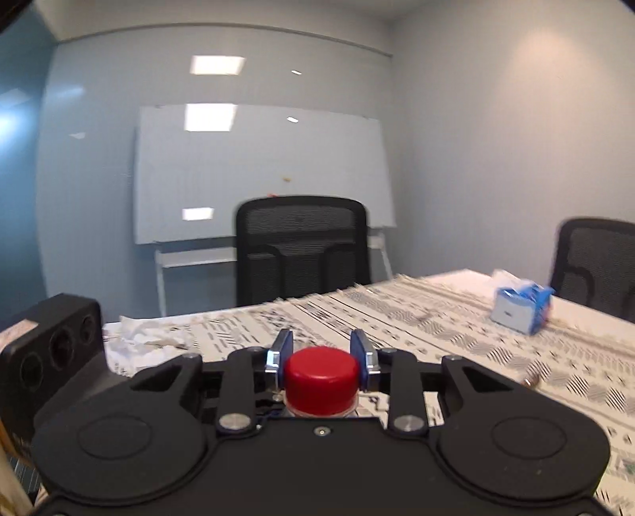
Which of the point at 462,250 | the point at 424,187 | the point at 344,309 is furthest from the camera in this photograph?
the point at 424,187

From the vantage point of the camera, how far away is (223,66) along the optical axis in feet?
5.77

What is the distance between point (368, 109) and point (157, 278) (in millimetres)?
2102

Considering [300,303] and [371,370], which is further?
[300,303]

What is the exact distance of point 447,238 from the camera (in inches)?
77.34

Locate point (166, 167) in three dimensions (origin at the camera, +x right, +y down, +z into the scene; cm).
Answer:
(-97.5, -63.6, 160.3)

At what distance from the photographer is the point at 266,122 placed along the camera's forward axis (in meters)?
1.88

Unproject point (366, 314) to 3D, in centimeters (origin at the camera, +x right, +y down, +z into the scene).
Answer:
(9.6, 10.0, 62.6)

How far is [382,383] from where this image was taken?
0.10 metres

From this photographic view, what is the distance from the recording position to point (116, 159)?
152.7 cm

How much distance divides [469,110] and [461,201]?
0.67 meters

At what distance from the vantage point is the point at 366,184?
85.06 inches

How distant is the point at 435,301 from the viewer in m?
0.69

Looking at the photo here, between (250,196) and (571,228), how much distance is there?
1.73 m

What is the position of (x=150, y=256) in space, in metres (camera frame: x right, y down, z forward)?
(-1.107, -0.079, 1.685)

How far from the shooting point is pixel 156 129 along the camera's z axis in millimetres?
1561

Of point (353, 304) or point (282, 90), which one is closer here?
point (353, 304)

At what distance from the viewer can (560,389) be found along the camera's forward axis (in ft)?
0.98

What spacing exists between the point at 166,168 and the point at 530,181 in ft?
7.19

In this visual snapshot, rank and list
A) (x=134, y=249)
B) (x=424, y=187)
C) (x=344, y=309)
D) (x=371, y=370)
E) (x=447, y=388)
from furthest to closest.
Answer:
1. (x=424, y=187)
2. (x=134, y=249)
3. (x=344, y=309)
4. (x=371, y=370)
5. (x=447, y=388)

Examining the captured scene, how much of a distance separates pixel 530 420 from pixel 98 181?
219.0 centimetres

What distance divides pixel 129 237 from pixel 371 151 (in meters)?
1.89
